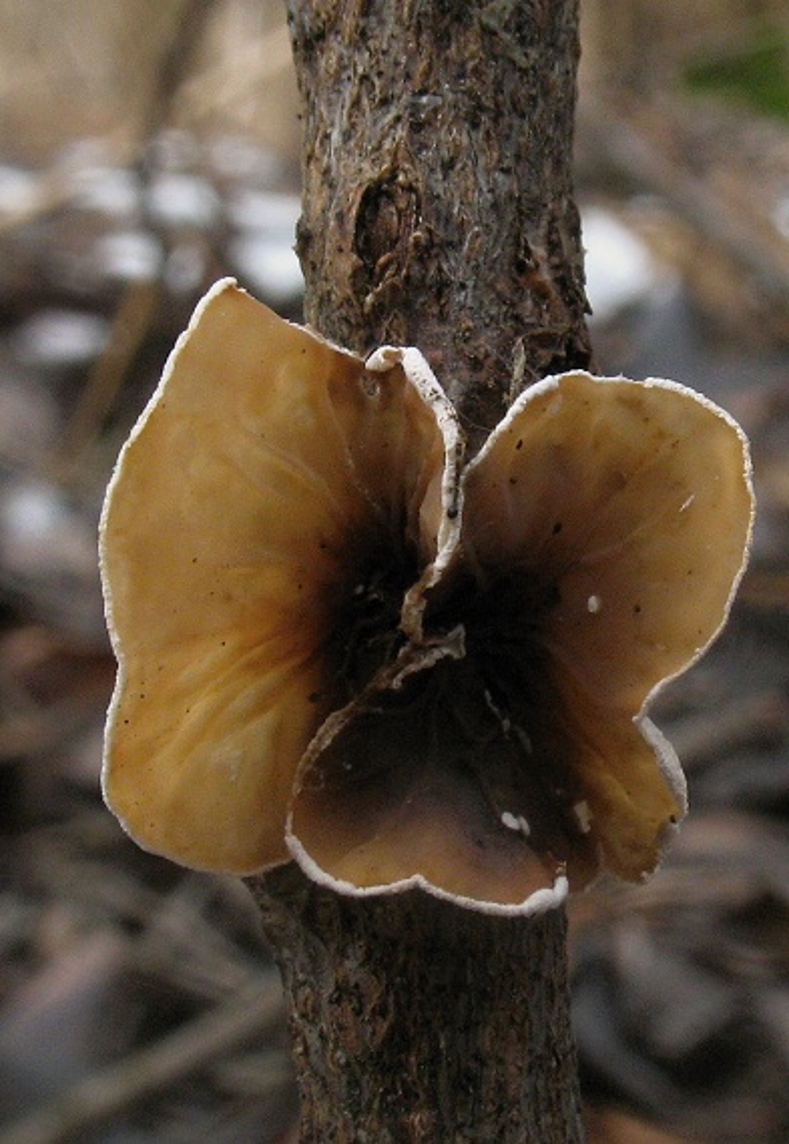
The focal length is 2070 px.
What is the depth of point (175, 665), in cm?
8.4
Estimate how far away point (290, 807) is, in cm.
8.5
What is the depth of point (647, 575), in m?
0.084
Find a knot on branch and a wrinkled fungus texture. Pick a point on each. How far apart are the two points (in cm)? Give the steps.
Knot on branch: at (386, 235), depth ≈ 8.5 cm
Wrinkled fungus texture: at (408, 613), depth ≈ 8.3 cm
Difference across the image ≈ 1.5 cm
Depth difference = 8.5 - 8.3 = 0.2 cm
Straight-line distance = √(difference across the image² + depth difference²) = √(1.5² + 0.2²) = 1.5 cm
